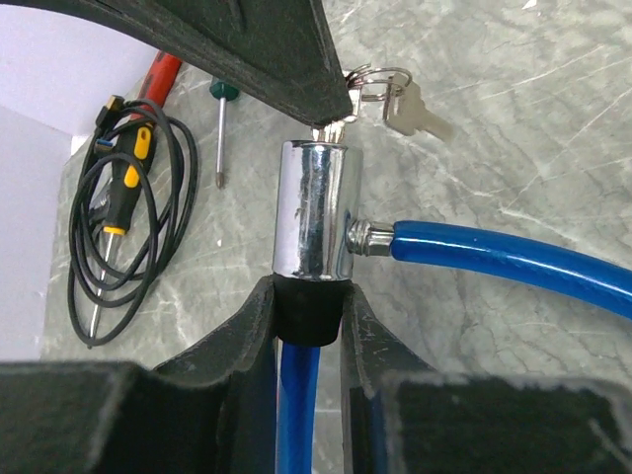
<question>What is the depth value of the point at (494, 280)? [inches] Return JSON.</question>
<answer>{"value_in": 6.5}</answer>
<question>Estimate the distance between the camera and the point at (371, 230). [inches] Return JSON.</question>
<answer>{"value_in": 4.8}</answer>
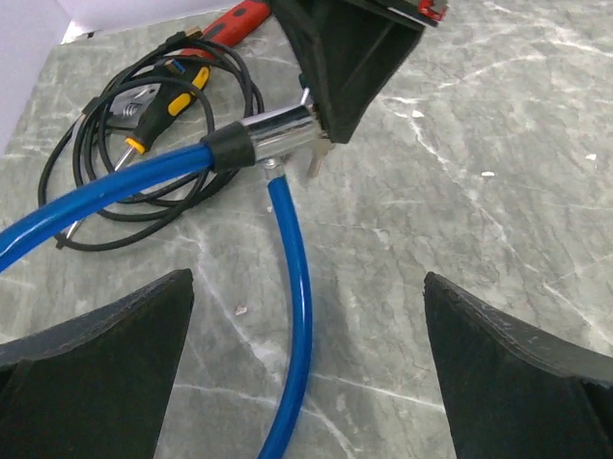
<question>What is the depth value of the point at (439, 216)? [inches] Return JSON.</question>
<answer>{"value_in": 10.6}</answer>
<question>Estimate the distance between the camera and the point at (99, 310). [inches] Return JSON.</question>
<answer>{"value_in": 4.1}</answer>
